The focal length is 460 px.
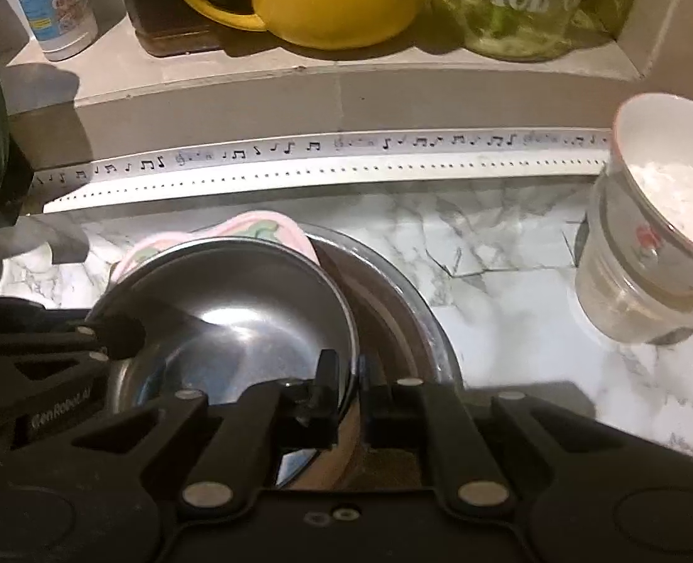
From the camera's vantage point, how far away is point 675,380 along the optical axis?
252 mm

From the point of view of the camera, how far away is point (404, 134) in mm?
260

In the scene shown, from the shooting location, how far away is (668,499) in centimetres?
4.9

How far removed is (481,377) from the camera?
264 millimetres

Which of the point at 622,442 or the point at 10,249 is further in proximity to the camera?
the point at 10,249

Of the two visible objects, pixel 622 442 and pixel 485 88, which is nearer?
pixel 622 442

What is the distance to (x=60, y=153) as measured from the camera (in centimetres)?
24.7

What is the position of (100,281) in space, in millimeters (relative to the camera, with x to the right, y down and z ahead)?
(-176, 2, 302)

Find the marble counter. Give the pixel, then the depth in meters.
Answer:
[515, 276], 0.296 meters

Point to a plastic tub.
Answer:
(611, 290)

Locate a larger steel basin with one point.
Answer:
(408, 313)

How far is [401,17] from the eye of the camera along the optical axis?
0.667 ft

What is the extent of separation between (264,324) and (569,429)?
144 mm

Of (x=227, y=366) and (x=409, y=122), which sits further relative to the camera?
(x=409, y=122)

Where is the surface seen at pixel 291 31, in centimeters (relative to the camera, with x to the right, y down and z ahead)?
(-2.8, -12.3, 20.7)

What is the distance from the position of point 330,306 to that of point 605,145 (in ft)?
0.729

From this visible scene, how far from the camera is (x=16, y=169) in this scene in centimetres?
23.8

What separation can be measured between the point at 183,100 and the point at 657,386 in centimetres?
33.7

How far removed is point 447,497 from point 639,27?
0.283m

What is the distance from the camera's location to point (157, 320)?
0.195 meters
